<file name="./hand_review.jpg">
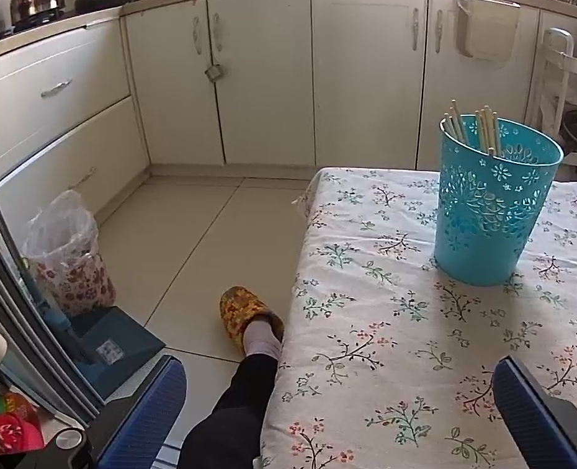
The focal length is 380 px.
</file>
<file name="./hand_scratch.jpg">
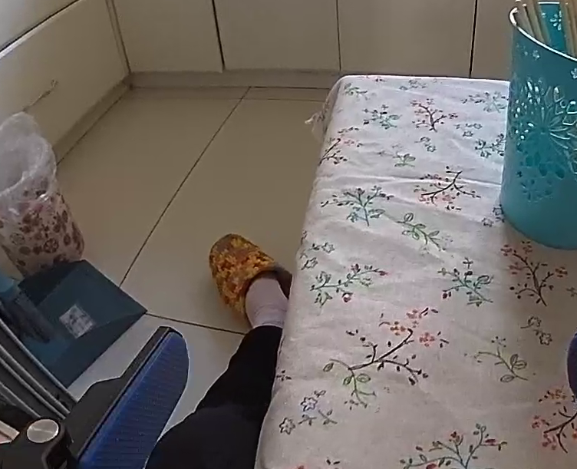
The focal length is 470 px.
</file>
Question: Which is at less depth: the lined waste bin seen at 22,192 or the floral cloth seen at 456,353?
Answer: The floral cloth

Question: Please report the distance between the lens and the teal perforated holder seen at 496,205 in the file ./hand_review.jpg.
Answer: 31.6 cm

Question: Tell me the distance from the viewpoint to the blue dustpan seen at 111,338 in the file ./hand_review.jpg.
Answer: 90.0 cm

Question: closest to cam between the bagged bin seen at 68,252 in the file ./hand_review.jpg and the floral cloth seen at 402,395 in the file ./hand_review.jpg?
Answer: The floral cloth

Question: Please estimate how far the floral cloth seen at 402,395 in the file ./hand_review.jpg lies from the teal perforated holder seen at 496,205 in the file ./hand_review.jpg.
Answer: 19.2 cm

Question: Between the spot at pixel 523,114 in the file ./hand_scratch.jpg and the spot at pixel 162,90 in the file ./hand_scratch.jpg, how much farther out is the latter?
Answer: 123.4 cm

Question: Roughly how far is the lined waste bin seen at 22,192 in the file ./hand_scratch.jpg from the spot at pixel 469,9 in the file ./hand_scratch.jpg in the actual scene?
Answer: 111.7 cm

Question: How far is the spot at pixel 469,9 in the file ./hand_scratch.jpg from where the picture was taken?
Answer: 104.7 cm

